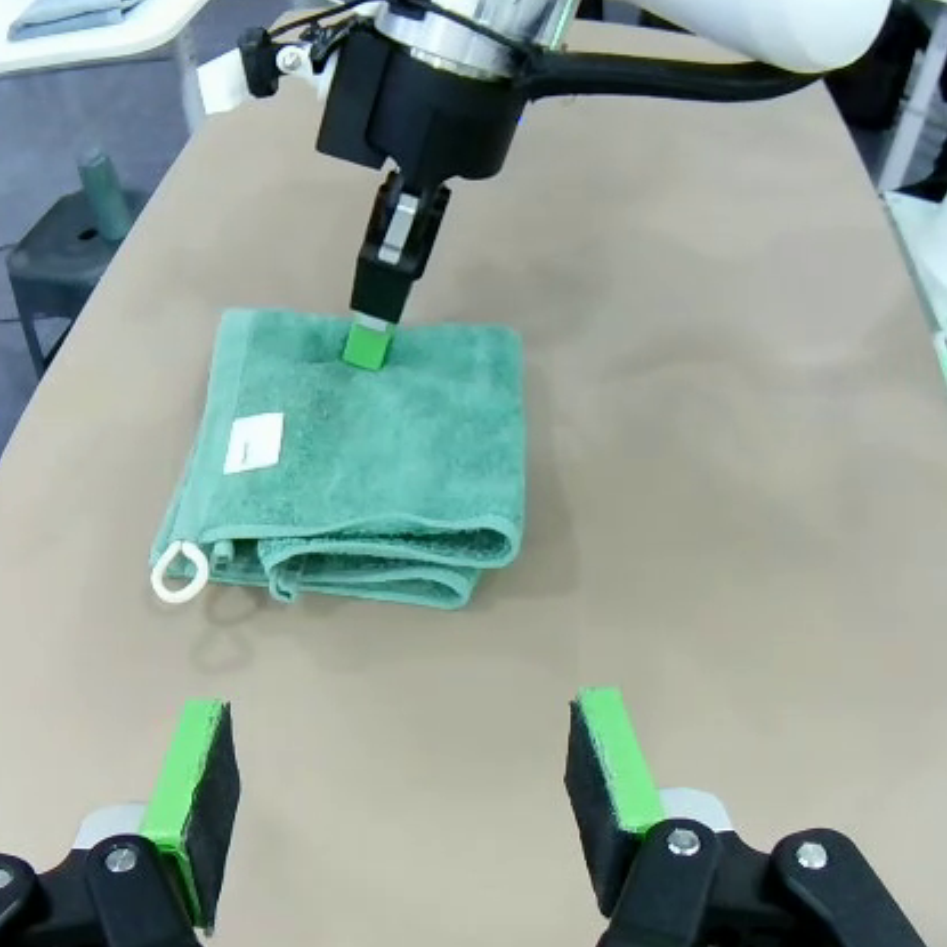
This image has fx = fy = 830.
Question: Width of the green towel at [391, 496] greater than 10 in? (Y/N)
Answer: N

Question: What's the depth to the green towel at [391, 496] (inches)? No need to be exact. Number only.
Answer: 15

